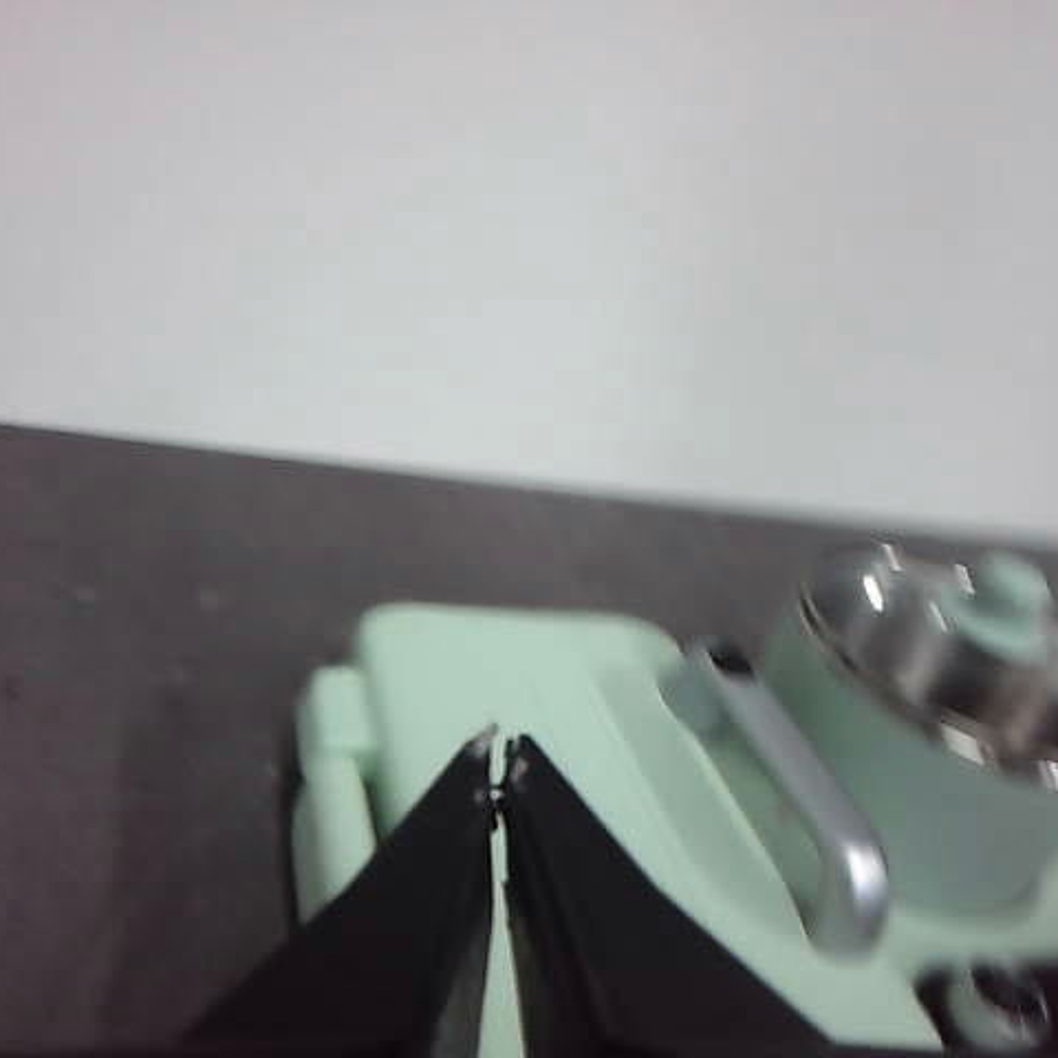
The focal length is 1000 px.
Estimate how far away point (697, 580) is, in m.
0.749
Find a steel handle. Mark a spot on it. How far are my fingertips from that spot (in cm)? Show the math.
Where the fingertips would meet: pixel (507, 770), depth ≈ 12.3 cm
Steel handle: pixel (715, 693), depth ≈ 41.3 cm
Ahead = object depth - fingertip depth = 41.3 - 12.3 = 29.0 cm
Right of the fingertips ≈ 8.8 cm
Down from the fingertips ≈ 3.8 cm
Total distance = √(ahead² + right² + down²) = √(29.0² + 8.8² + 3.8²) = 30.5 cm
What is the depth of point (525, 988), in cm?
10.3
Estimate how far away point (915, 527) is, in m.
0.953
